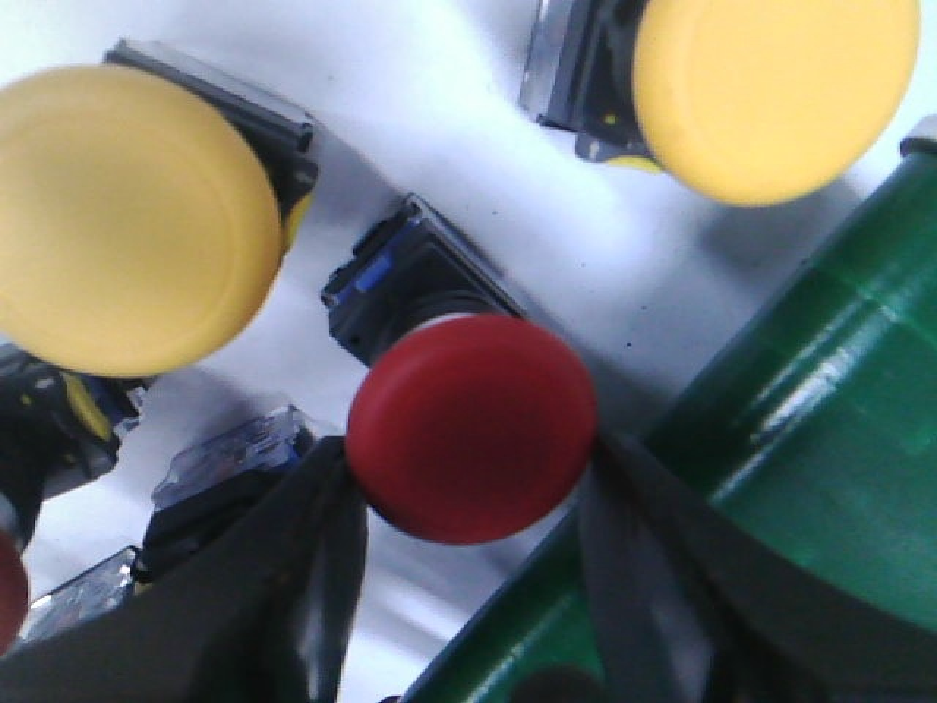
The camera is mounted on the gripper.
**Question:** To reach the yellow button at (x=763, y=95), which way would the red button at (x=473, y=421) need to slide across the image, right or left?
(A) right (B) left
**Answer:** A

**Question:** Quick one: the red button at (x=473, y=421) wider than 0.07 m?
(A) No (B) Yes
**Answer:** A

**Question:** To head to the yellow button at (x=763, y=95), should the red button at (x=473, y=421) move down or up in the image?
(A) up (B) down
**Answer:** A

